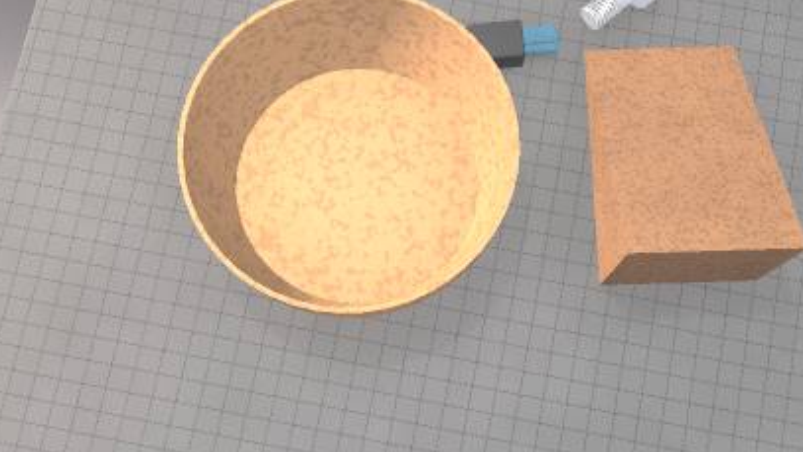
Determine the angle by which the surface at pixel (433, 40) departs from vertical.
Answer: 9°
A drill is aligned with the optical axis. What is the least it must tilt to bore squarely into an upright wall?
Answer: 76°
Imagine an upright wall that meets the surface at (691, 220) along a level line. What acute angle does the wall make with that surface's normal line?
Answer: 30°
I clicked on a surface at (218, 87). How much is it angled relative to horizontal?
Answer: 83°
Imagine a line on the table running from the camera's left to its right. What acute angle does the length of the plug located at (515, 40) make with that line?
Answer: 5°
